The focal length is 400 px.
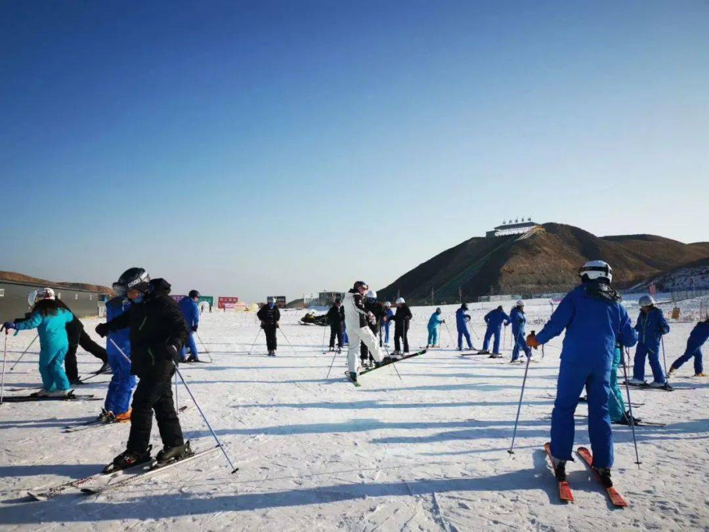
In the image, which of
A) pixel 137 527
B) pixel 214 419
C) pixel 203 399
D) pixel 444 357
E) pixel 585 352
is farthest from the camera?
pixel 444 357

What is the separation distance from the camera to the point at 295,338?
73.6 feet

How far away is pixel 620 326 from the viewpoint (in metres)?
4.09

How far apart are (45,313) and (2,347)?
12407mm

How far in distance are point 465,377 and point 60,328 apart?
8.58 m

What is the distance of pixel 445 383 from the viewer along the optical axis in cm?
905

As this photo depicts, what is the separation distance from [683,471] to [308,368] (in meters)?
8.64

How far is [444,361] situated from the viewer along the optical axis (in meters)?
12.9

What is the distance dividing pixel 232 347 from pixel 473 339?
12.8m

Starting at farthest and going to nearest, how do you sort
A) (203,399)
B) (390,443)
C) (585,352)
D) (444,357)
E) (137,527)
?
(444,357), (203,399), (390,443), (585,352), (137,527)

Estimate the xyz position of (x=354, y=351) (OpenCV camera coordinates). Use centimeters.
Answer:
(1, 195, 899)

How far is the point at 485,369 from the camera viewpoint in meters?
11.4

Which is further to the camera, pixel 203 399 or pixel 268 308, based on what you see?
pixel 268 308

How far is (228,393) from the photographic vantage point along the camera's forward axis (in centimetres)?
780

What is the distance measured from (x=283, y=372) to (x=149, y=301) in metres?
6.79

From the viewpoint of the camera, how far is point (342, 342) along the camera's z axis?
16.6 meters

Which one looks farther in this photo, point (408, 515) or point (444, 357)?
point (444, 357)

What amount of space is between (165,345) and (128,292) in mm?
912

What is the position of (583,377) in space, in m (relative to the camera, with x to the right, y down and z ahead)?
(2.20, 1.08, 3.81)

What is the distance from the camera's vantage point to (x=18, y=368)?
424 inches

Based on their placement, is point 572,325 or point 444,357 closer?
point 572,325

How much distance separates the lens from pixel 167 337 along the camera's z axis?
420cm

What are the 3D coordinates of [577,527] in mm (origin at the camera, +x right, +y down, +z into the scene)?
(1743, 2046, 3096)
